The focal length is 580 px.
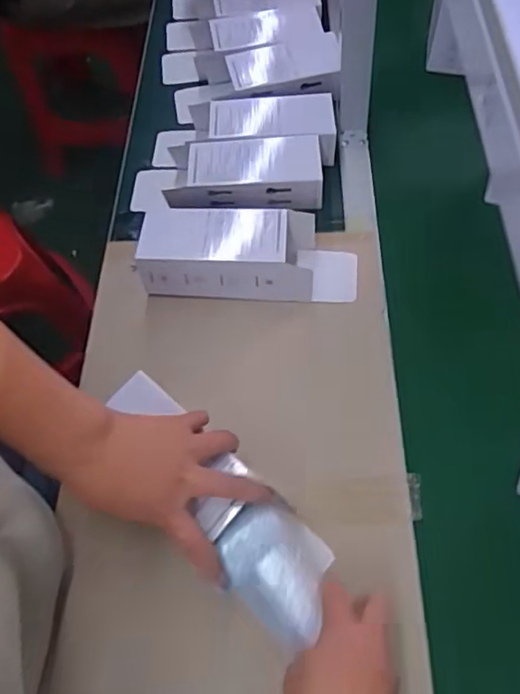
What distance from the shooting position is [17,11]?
54.30 inches

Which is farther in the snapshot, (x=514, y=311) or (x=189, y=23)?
(x=189, y=23)

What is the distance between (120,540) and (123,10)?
1.159 m

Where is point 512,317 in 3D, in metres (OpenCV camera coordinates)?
(0.347, -0.041, 0.768)

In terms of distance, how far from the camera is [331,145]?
759 mm

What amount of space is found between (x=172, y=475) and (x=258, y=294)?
0.252m

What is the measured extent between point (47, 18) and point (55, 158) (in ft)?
1.845

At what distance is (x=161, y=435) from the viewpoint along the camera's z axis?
1.731ft

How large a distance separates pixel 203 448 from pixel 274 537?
100 millimetres

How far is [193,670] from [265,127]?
575mm

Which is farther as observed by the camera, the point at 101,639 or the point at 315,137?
the point at 315,137

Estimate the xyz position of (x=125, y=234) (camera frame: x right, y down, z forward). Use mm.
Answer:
(-167, -150, 765)

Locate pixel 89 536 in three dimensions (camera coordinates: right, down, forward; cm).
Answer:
(-14.7, 16.1, 61.1)

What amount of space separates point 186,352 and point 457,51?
608 millimetres

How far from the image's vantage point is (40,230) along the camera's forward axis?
186.3 cm

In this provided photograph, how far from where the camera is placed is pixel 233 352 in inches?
31.78

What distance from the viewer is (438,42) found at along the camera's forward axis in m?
0.804

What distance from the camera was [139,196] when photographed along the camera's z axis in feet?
2.633

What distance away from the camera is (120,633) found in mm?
577

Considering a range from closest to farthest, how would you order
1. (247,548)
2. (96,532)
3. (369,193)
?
(247,548) → (96,532) → (369,193)

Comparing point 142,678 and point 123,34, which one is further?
point 123,34

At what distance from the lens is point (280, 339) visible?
781mm

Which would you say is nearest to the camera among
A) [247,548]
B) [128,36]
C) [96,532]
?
[247,548]
